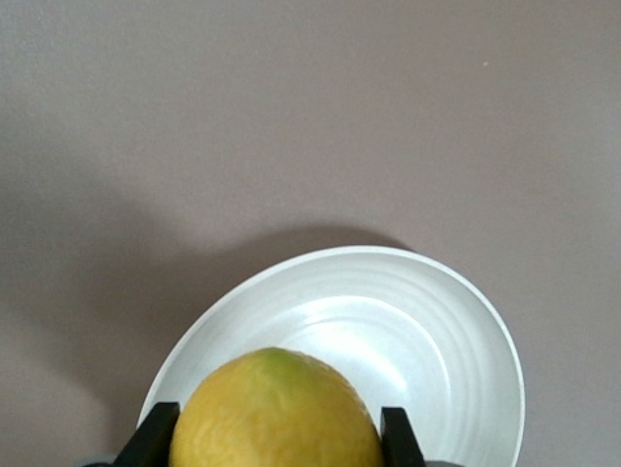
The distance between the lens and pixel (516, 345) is 29 cm.
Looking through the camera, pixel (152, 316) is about 22 cm away.
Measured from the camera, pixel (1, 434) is 21 cm away.
